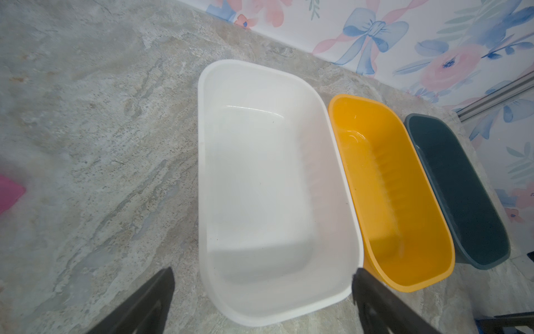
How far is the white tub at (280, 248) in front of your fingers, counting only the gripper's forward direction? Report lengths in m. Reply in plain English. Along the gripper's pointing direction, the white tub at (280, 248) lies ahead of the fingertips by 0.101 m.
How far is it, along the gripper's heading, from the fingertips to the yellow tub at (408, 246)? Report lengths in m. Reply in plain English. Only counting the approach direction, the yellow tub at (408, 246) is forward of the fingertip plane by 0.146 m.
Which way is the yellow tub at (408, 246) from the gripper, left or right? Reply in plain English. In the photo, the yellow tub at (408, 246) is found to the right of the gripper.
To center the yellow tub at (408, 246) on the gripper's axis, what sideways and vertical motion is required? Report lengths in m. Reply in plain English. To line the gripper up with the yellow tub at (408, 246) in its own frame, it should move 0.229 m to the right and 0.139 m down.
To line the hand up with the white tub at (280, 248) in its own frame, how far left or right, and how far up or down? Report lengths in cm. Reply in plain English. To line the gripper up with the white tub at (280, 248) in its own frame, it should move 2.4 cm to the right and 9.0 cm down.
